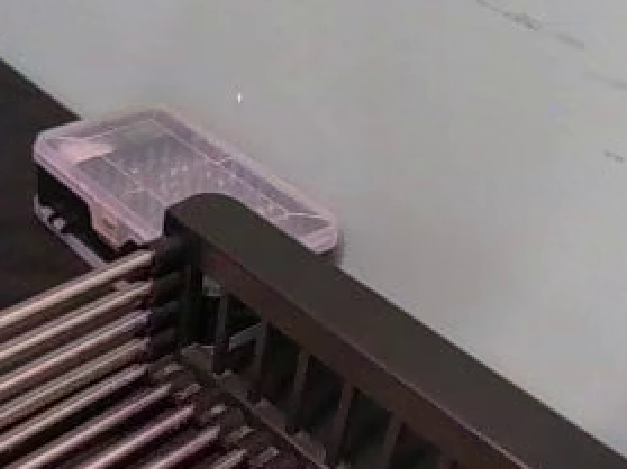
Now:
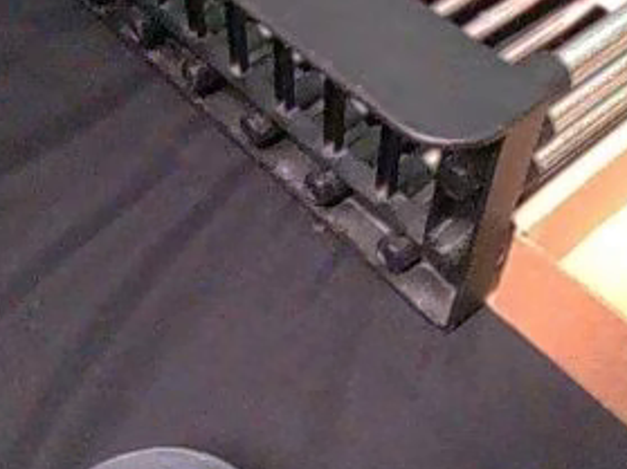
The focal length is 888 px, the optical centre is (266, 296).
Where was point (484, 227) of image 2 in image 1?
out of view
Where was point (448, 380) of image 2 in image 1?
out of view
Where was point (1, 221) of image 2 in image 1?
out of view
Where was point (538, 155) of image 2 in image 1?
out of view
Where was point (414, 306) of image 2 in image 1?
out of view
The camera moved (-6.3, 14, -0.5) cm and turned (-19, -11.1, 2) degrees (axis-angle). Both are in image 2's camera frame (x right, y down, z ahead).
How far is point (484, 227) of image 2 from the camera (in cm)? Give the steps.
Same point in image 1: out of view, so can't triangulate
Estimated depth ≈ 21.1 cm
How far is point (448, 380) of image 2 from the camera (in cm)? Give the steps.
Same point in image 1: out of view, so can't triangulate
Estimated depth ≈ 24.5 cm
